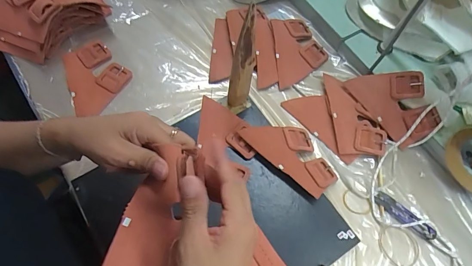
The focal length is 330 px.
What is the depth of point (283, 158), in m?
0.527
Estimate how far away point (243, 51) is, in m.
0.470
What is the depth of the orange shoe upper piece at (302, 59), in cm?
63.6
